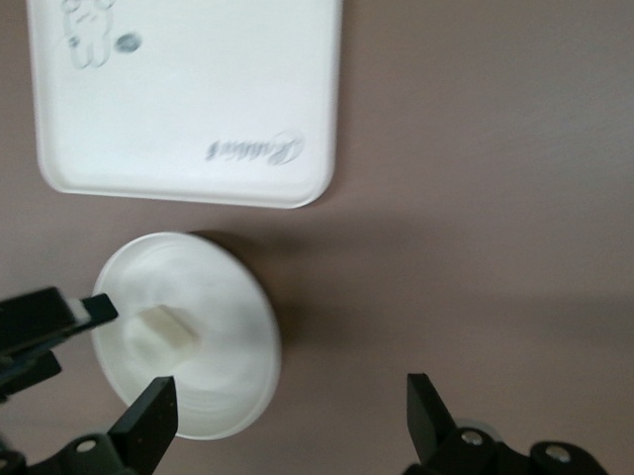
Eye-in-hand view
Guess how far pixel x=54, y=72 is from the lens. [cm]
37.6cm
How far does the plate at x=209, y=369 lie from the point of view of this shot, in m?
0.363m
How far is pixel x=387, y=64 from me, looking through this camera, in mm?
293mm
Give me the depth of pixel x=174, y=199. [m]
0.359m
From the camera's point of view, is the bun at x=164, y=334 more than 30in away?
No
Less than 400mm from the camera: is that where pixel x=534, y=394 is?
Yes
